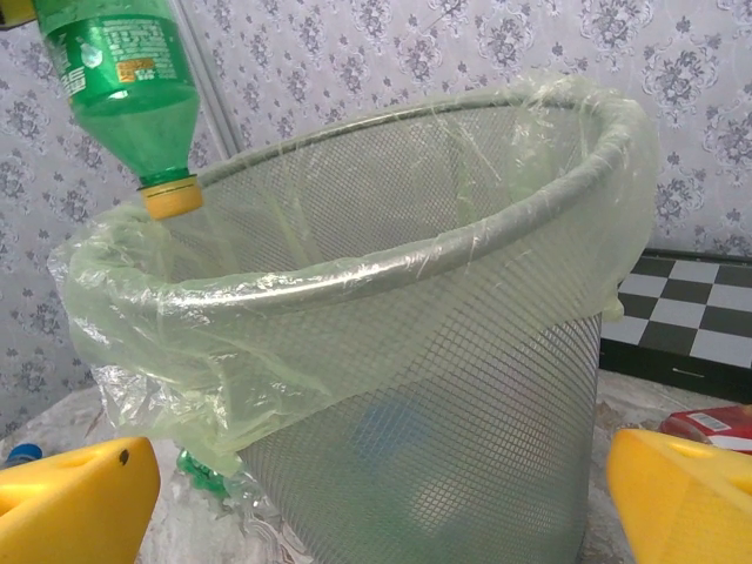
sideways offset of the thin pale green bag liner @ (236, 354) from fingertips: left 5 cm
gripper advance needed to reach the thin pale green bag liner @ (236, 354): 5 cm
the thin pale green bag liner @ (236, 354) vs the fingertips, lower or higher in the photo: higher
